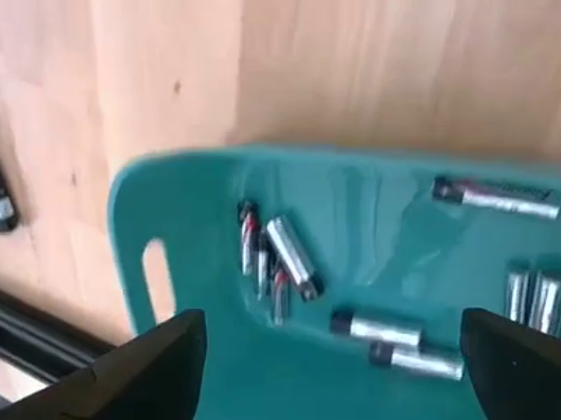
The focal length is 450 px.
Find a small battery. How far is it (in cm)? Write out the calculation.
Location: (365, 326)
Opposite edges: (330, 319), (421, 335)
Span in pixels = sqrt((421 - 330)^2 + (335 - 319)^2) = 92 px
Real span ≈ 5.0 cm
Distance from the camera = focal length * real span / span in pixels = 450 * 5.0 / 92 = 24.5 cm
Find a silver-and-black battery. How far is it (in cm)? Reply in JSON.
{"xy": [550, 283], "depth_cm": 19.4}
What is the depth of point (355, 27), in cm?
18.9
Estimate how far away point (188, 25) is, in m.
0.22
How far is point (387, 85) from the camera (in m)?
0.19
